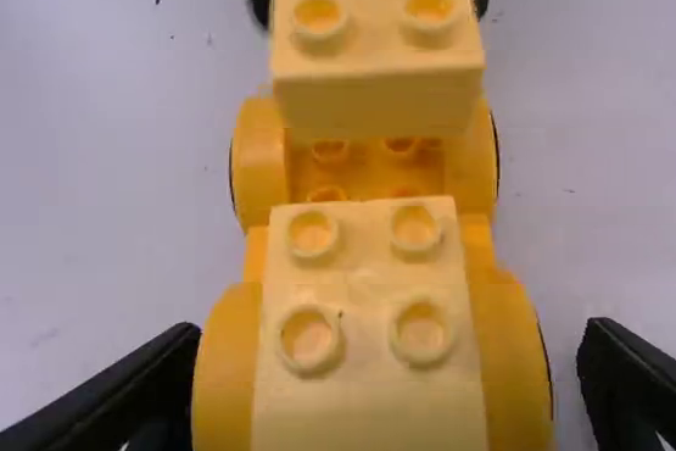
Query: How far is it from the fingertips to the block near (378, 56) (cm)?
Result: 5.7 centimeters
